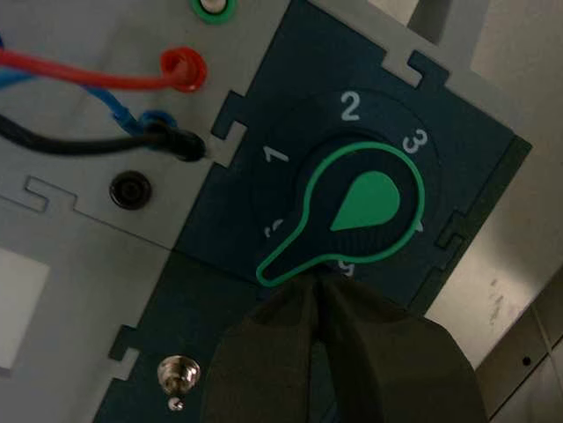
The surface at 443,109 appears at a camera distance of 13.8 cm.
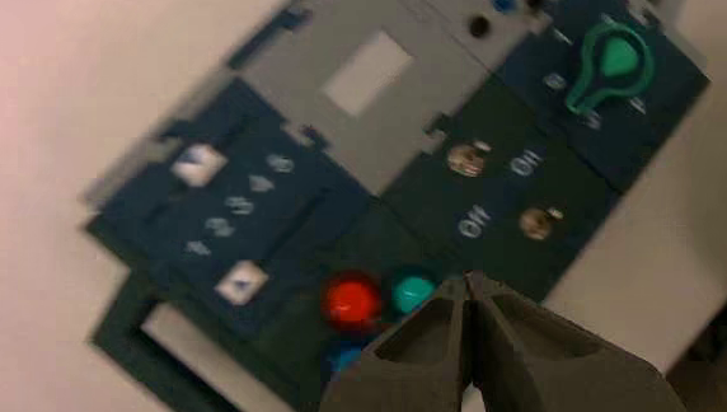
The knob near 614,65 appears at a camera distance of 29.1 cm.
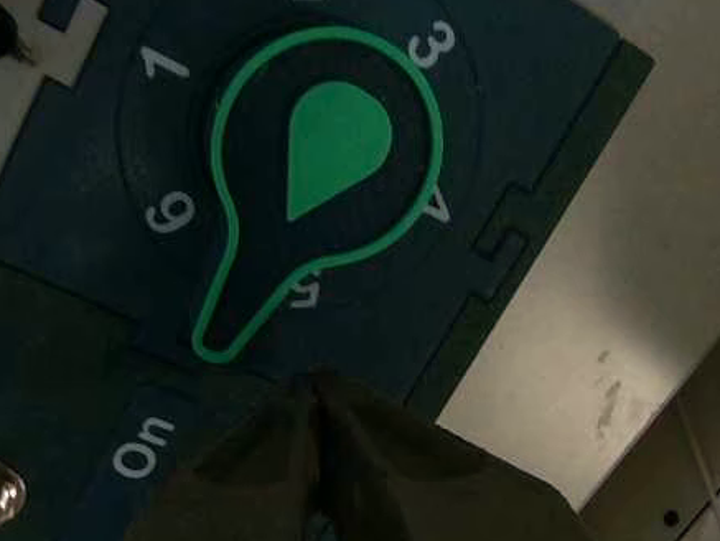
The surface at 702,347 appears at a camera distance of 29.5 cm.
